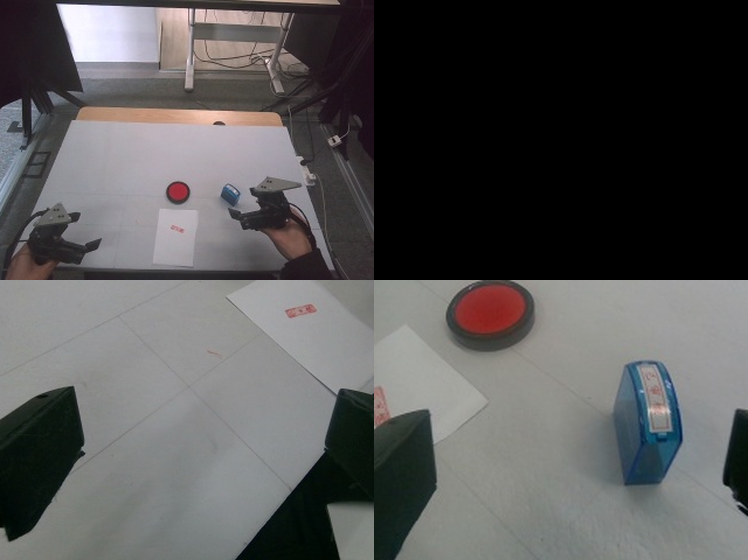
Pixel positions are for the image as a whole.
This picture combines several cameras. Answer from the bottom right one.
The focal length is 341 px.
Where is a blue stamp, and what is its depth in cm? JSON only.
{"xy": [647, 424], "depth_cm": 15.4}
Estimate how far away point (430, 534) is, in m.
0.189
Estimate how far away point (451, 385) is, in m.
0.243
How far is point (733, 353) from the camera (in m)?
0.242
